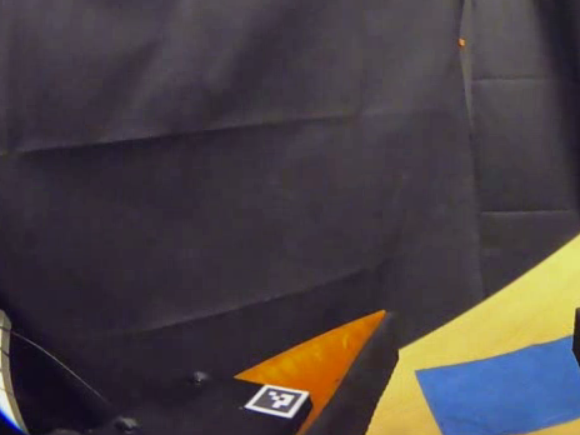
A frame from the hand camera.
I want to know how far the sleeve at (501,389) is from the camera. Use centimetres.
37.0 cm

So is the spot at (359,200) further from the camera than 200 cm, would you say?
no

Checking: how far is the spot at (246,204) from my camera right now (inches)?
31.6 in

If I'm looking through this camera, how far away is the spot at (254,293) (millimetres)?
867 mm

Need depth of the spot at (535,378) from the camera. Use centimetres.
36.3 cm

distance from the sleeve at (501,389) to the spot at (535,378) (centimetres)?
4.2 cm

